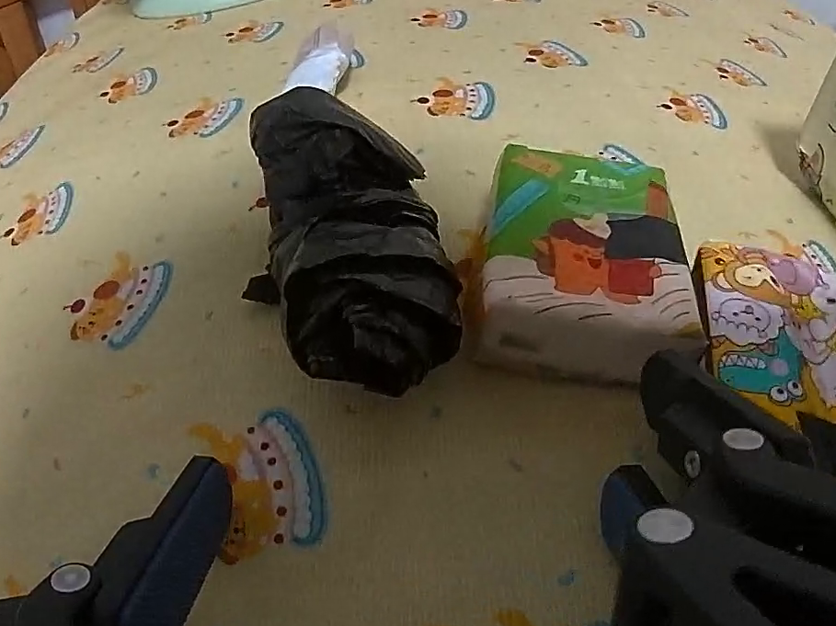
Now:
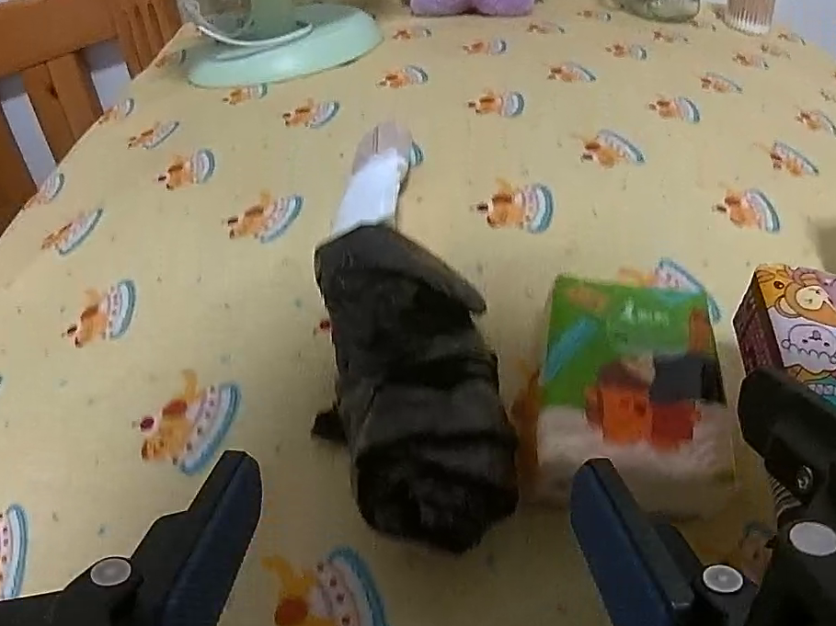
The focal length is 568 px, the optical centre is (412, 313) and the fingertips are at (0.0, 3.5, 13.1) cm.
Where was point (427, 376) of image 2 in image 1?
[362, 216]
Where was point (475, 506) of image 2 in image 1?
[416, 337]
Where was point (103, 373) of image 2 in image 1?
[37, 266]
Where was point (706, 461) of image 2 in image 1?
[670, 314]
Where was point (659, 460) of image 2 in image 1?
[618, 310]
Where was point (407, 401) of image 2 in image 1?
[341, 233]
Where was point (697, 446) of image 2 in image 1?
[659, 299]
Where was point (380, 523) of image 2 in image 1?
[311, 362]
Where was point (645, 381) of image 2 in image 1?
[599, 238]
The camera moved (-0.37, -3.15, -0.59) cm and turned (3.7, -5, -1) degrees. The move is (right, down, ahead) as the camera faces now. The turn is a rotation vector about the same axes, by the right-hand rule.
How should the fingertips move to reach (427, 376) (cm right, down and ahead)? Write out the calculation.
Match in image 1: (362, 216)
Lens distortion: small
With the camera's turn undone = (362, 216) rotated by (-3.7, 5, 1) degrees = (413, 253)
Shift in y = 253 - 376 = -123 px
Pixels from centre = 253 - 313 = -60 px
Depth = (focal length * move down - pixels from centre * move ahead) / shift = (568 * (-3.15) - (-60) * (-0.59)) / (-123) = (-1789.2 - 35.4) / (-123) = -1824.6 / (-123) = 14.8 cm
Right of the camera = (x - centre x) * depth / focal length = (427 - 412) * 14.8 / 568 = 0.4 cm
Down from the camera = (y - centre y) * depth / focal length = (376 - 313) * 14.8 / 568 = 1.6 cm
From the fingertips = (right, down, depth) - fingertips = (0.4, 1.6, 14.8) - (0.0, 3.5, 13.1) = (0.4, -1.9, 1.7) cm
Would closing now pinch that exact spot? no
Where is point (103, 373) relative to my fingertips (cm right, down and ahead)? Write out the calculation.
Match in image 1: (37, 266)
Lens distortion: too large to triangulate
Depth ≈ 19.6 cm
Right of the camera ≈ -12.0 cm
Down from the camera ≈ 2.3 cm
From the fingertips = (right, down, depth) - fingertips = (-12.0, 2.3, 19.6) - (0.0, 3.5, 13.1) = (-12.0, -1.2, 6.5) cm
Would closing now pinch that exact spot? no
